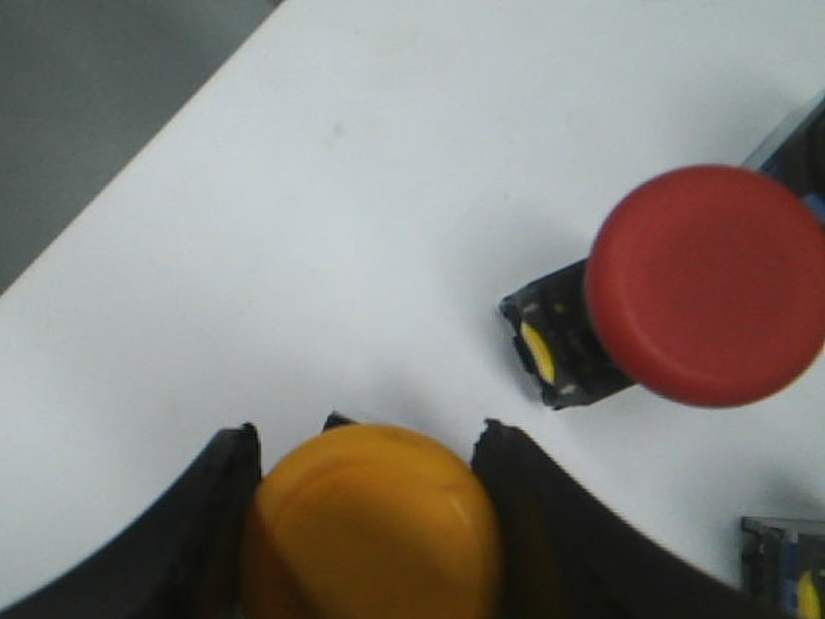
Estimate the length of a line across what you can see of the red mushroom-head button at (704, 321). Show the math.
Physical size ≈ 3.8 cm
Edge pixels: (704, 165), (704, 406)
Size in pixels = 406 - 165 = 241 px
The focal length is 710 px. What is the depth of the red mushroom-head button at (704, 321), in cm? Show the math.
Depth = focal length · physical size / size in pixels = 710 · 3.8 / 241 = 11.2 cm
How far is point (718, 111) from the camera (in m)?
0.193
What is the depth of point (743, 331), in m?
0.110
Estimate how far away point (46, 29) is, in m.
1.014
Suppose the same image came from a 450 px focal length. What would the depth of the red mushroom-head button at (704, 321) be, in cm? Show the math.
Depth = focal length · physical size / size in pixels = 450 · 3.8 / 241 = 7.1 cm
